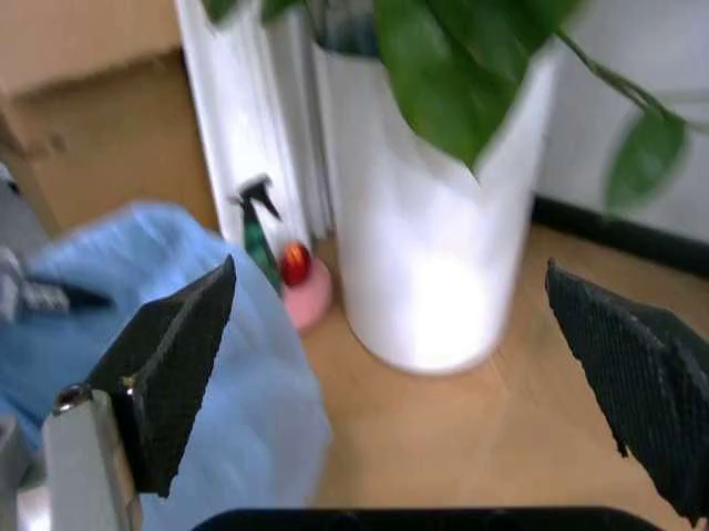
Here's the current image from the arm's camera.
<question>How far apart are the surface at x=157, y=238 and the surface at x=596, y=47 in real space, point to point?</question>
<answer>862 mm.</answer>
<question>What depth would a depth sensor at the camera report for the surface at x=420, y=163?</question>
<answer>470 mm.</answer>
<question>Estimate the distance from the camera to the surface at x=578, y=163.</question>
<answer>833 mm.</answer>
<question>in the picture how much farther away the surface at x=157, y=188 is than the surface at x=596, y=47</question>
<answer>117 mm.</answer>
<question>How far is the surface at x=386, y=392 from where the picture was taken?</question>
<answer>646 mm.</answer>
<question>Give me the range from the camera to the surface at x=55, y=228.</question>
<answer>741 mm.</answer>
